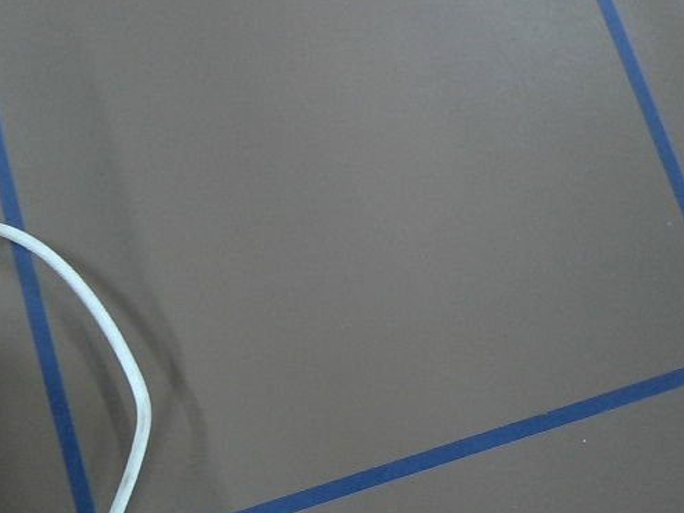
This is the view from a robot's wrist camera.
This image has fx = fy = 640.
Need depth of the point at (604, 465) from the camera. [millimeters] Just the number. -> 381
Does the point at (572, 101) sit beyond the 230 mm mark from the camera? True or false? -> True
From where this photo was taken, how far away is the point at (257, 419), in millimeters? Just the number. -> 370
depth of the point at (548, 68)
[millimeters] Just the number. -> 421
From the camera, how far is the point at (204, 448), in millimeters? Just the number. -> 365
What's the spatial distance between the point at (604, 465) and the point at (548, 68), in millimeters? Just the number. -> 249
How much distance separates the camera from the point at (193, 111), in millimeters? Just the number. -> 398
